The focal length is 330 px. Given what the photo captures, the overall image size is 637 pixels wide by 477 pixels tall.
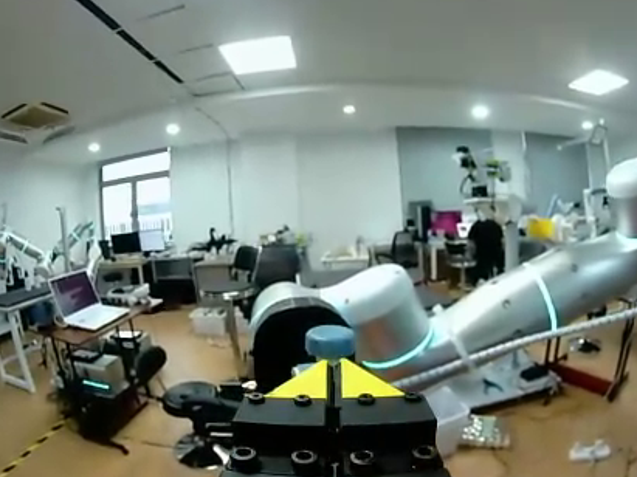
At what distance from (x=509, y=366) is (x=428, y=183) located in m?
3.620

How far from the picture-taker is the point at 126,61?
6.952ft

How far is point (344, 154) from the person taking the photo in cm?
494.1

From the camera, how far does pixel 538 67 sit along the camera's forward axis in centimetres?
250.6

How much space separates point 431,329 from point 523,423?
1.694m

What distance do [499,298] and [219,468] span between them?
5.335 feet

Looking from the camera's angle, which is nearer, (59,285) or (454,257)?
(59,285)

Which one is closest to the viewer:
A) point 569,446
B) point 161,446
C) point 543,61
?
point 569,446

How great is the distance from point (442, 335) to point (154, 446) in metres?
1.849

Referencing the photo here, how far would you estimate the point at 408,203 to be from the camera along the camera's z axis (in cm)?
500.3

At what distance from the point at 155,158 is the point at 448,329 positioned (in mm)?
5664

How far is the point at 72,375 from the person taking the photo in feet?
5.157

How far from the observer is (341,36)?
7.631ft

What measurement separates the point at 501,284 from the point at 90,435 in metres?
2.236

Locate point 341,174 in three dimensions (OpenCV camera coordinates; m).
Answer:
(0.352, -0.980, 4.952)

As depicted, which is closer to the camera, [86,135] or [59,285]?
[59,285]

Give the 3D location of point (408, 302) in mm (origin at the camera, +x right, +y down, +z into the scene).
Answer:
(102, 74, 361)

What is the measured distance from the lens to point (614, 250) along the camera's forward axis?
0.290m

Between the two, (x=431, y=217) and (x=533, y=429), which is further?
(x=431, y=217)

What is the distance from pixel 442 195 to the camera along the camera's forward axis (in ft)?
16.391

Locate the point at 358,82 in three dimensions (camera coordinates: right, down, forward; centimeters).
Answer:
(41.9, -167.4, 324.0)

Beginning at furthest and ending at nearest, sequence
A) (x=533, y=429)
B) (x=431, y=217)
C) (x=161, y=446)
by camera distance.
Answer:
(x=431, y=217) → (x=161, y=446) → (x=533, y=429)

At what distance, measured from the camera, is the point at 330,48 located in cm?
253.8
